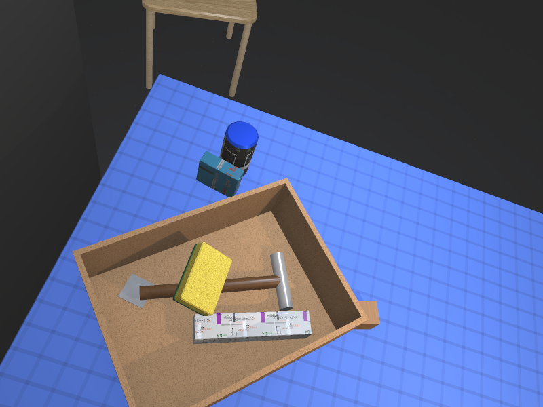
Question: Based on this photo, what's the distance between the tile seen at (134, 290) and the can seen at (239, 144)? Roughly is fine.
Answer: 336 millimetres

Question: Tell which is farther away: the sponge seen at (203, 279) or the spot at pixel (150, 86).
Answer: The spot at pixel (150, 86)

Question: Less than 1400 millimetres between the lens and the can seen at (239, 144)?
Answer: Yes

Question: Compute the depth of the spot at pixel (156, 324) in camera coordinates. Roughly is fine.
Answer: 826 millimetres

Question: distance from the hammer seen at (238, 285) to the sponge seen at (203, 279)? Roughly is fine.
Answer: 93 millimetres

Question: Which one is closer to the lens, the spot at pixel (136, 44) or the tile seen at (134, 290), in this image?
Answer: The tile seen at (134, 290)

